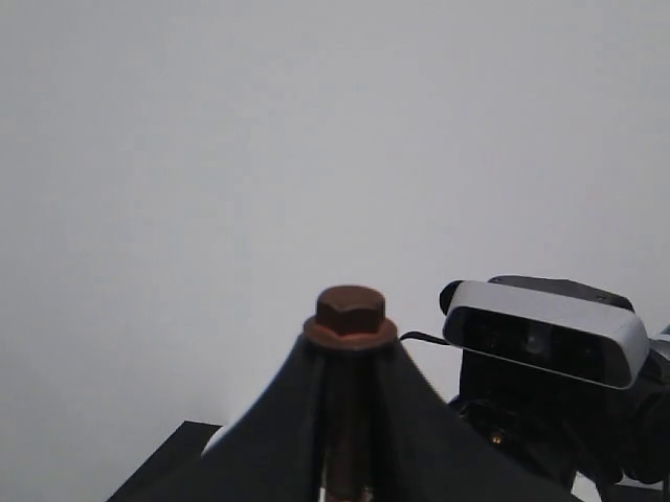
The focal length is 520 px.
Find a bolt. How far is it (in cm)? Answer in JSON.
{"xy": [348, 309], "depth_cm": 10.5}
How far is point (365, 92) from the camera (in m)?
0.618
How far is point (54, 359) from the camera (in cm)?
84.7
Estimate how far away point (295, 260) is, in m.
0.702
